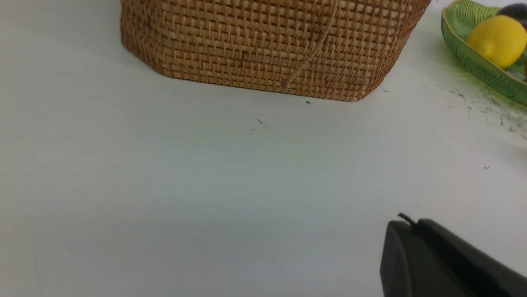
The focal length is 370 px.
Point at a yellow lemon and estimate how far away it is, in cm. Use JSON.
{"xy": [497, 41], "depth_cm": 45.2}
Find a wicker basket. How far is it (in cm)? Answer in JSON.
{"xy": [267, 45], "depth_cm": 30.1}
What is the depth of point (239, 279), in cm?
21.0
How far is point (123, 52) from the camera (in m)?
0.326
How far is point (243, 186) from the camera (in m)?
0.259
